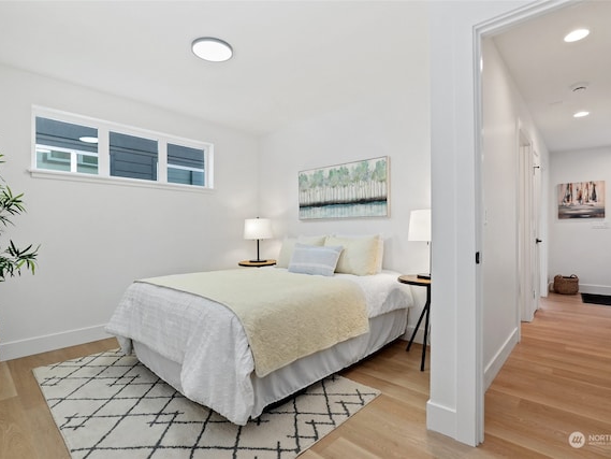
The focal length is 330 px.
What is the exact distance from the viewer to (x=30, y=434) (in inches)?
69.6

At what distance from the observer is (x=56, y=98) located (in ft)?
10.2

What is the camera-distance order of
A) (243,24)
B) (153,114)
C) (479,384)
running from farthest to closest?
(153,114), (243,24), (479,384)

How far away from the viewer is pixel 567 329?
349cm

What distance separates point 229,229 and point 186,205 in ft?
2.24

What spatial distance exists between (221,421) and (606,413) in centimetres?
222

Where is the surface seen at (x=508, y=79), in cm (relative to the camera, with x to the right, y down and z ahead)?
(166, -123, 271)

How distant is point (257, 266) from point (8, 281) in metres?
2.38

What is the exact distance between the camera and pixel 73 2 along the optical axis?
2085mm

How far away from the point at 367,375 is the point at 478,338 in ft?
3.46

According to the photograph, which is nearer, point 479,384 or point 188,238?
point 479,384

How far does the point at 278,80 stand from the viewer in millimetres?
3129

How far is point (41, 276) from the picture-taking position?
3007mm

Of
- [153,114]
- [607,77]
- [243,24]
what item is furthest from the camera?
[153,114]

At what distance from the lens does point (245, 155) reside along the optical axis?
473 cm

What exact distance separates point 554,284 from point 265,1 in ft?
19.4

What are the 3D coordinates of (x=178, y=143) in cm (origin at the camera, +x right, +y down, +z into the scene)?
(-157, -106, 410)

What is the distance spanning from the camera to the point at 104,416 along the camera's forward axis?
6.34ft

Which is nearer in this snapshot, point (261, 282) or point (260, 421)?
point (260, 421)

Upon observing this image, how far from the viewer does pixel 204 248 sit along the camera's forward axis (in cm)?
420

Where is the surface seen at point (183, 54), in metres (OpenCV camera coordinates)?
(-0.98, -1.40, 2.66)

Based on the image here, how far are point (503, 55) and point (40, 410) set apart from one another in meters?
3.95

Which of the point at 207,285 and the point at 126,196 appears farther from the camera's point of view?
the point at 126,196
